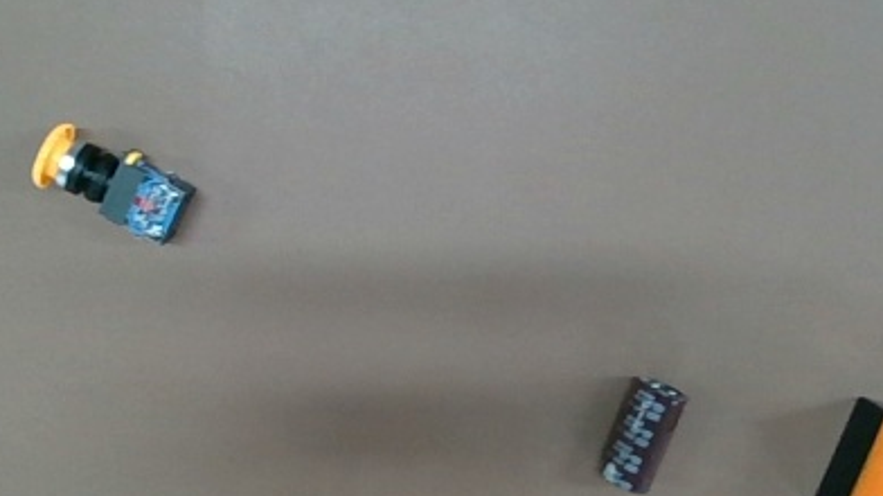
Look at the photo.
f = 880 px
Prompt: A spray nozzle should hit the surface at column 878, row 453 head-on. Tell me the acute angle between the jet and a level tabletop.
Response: 1°

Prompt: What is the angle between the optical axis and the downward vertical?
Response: 9°

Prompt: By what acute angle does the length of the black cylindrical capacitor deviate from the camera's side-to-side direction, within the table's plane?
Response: 71°

